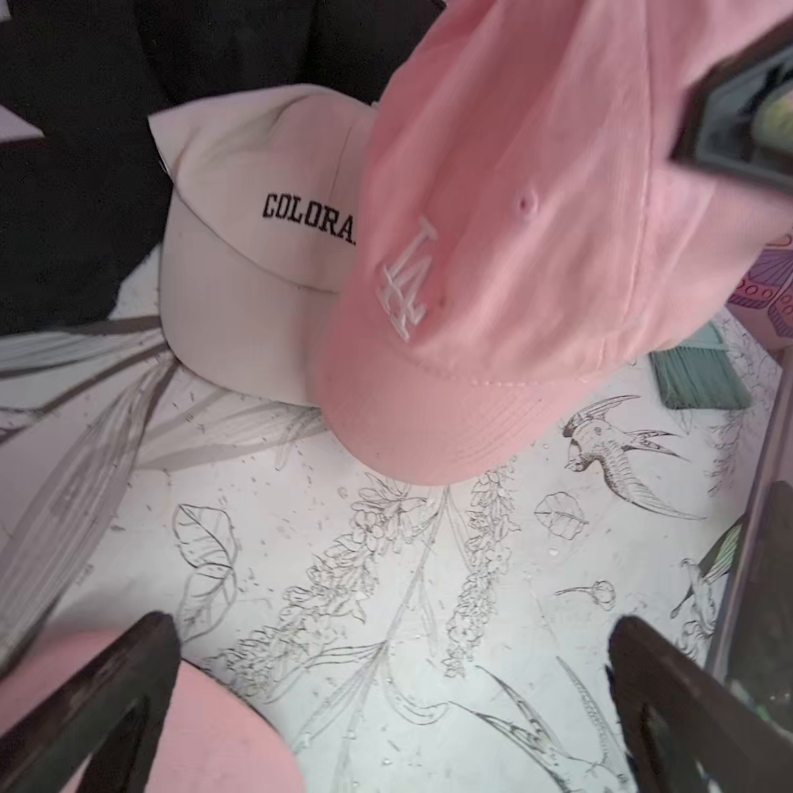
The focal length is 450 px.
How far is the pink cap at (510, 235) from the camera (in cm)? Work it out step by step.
Real span ≈ 11.4 cm
Opposite edges: (360, 227), (759, 250)
Span in pixels = √((759 - 360)² + (250 - 227)²) = 400 px
Distance = focal length · real span / span in pixels = 450 · 11.4 / 400 = 12.8 cm
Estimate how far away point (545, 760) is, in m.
0.274
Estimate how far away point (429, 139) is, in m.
0.137
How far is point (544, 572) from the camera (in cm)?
31.9
